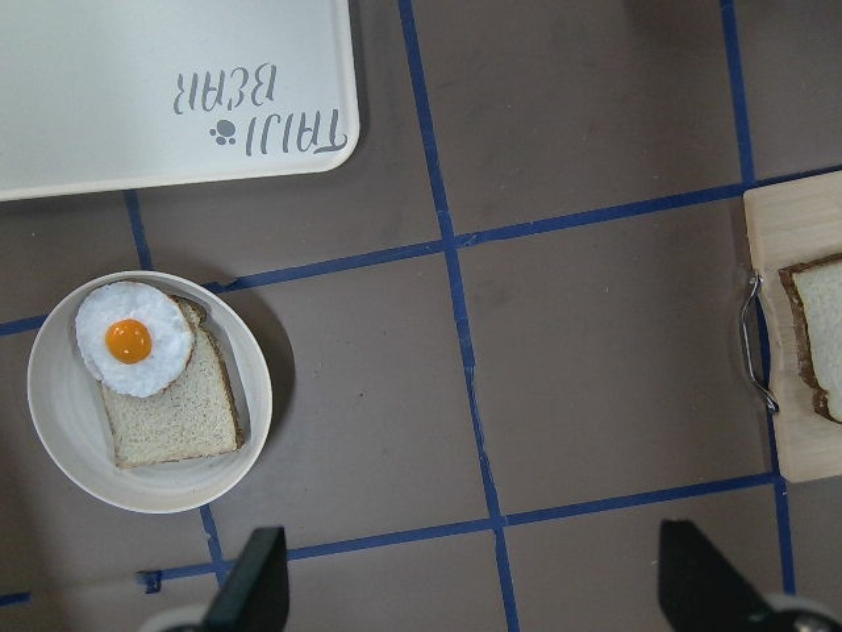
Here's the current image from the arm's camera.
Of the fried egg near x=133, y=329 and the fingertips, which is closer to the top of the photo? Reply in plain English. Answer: The fried egg near x=133, y=329 is nearer the top of the photo than the fingertips.
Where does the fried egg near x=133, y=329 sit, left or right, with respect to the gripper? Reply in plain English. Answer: To grasp the fried egg near x=133, y=329, the jaws have to slide left.
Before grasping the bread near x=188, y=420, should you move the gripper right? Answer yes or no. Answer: No.
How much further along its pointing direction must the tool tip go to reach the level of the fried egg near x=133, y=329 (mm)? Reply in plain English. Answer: Looking down the gripper's axis, the fingertips are behind the fried egg near x=133, y=329 by 317mm.
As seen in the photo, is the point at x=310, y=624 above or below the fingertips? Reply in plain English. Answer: In the photo, the point at x=310, y=624 is below the fingertips.
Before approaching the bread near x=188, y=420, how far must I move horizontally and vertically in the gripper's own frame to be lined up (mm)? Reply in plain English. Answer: In gripper coordinates, pointing the fingers straight at the bread near x=188, y=420 calls for a shift of 204mm to the left and 64mm down.
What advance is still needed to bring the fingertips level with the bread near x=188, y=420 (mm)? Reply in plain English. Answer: The gripper's remaining advance to be level with the bread near x=188, y=420 is 331mm.
